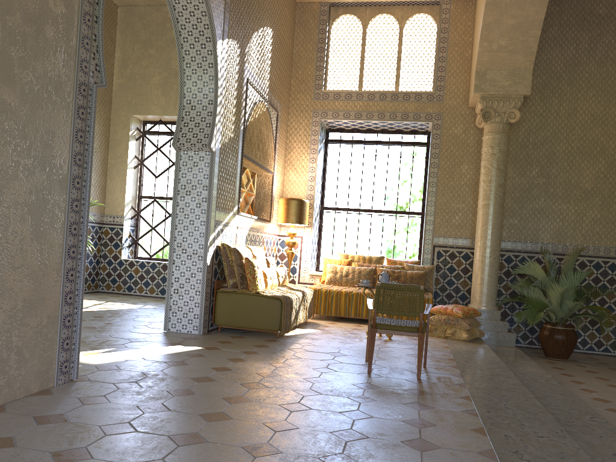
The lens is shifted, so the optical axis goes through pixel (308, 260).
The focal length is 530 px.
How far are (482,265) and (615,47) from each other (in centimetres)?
601

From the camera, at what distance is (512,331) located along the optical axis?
12809mm

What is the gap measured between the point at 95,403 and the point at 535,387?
6.01 m

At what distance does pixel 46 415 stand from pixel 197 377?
6.23ft

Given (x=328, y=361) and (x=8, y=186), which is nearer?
(x=8, y=186)

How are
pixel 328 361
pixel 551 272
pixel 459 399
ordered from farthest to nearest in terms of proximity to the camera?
pixel 551 272
pixel 328 361
pixel 459 399

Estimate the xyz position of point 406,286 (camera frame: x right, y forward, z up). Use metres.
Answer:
(1.29, 6.96, -0.34)

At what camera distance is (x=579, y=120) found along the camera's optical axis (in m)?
12.5

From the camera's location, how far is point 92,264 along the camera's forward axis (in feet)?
47.6

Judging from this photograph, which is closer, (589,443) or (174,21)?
(589,443)

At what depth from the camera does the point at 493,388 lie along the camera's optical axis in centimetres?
668

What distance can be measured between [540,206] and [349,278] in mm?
4857

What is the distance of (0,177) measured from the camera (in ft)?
14.6

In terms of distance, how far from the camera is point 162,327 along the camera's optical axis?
31.3 ft

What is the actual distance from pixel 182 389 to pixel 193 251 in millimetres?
3831

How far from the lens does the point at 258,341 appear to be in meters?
8.77

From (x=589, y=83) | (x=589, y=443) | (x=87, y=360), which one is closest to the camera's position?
(x=589, y=443)

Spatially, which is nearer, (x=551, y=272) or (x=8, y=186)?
(x=8, y=186)

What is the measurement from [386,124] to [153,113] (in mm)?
6344

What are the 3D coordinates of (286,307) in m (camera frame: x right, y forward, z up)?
(-0.38, 9.23, -0.81)

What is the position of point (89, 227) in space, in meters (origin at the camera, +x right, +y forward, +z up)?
(-5.84, 14.23, 0.88)

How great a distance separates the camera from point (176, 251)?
9101 mm

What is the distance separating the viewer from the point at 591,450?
516cm
